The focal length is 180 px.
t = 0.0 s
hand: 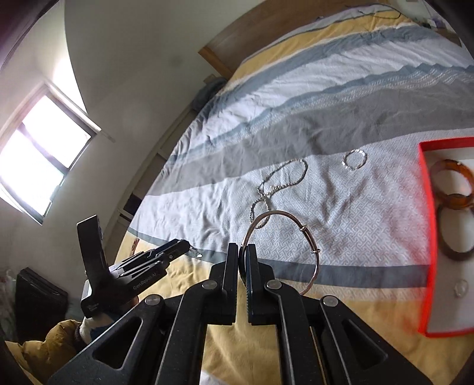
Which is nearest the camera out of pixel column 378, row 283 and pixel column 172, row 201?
Closer: pixel column 378, row 283

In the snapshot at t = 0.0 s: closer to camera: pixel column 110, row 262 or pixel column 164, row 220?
Pixel column 164, row 220 is closer.

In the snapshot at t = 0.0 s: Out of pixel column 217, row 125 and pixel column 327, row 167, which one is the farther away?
That's pixel column 217, row 125.

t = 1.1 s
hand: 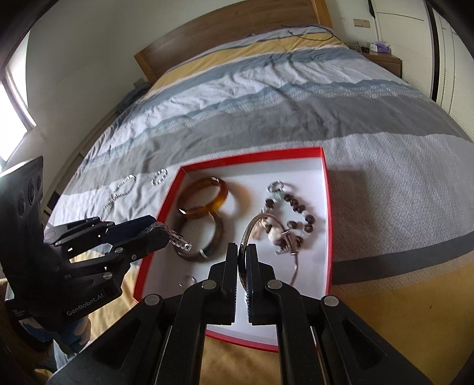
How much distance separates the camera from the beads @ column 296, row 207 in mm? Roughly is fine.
Approximately 194 millimetres.

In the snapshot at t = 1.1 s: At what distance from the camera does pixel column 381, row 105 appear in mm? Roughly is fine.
Its depth is about 247 millimetres.

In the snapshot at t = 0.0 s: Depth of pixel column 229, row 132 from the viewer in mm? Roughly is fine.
621 millimetres from the camera.

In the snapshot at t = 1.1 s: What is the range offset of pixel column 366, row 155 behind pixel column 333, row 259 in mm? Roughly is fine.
My estimate is 45 millimetres.

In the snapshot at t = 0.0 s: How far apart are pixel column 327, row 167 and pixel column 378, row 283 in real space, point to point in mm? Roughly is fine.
Best guess: 186 millimetres.

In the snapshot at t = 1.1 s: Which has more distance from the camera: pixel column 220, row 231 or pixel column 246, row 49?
Pixel column 246, row 49 lies farther out.

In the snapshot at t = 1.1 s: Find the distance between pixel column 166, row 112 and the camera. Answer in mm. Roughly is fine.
Maybe 620 millimetres.

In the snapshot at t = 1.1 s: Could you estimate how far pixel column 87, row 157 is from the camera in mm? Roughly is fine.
I'd say 793 millimetres.

